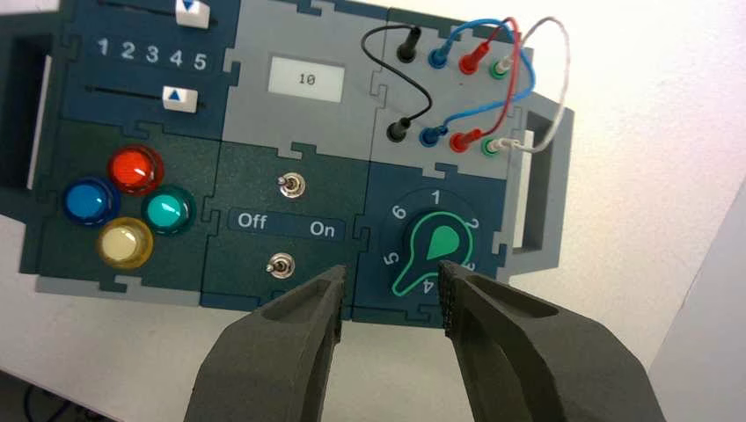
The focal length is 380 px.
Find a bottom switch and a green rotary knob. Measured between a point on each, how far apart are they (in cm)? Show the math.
Bottom switch: pixel (281, 265), depth ≈ 24.4 cm
Green rotary knob: pixel (435, 245), depth ≈ 23.5 cm
Difference in the image plane ≈ 10.0 cm
Depth difference = 24.4 − 23.5 = 0.9 cm
Straight-line distance = √(difference in the image plane² + depth difference²) = √(10.0² + 0.9²) = 10.0 cm
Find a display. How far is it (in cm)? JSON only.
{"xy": [306, 79], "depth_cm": 24.9}
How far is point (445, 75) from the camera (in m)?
0.257
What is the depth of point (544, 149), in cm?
26.9
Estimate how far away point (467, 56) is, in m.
0.249
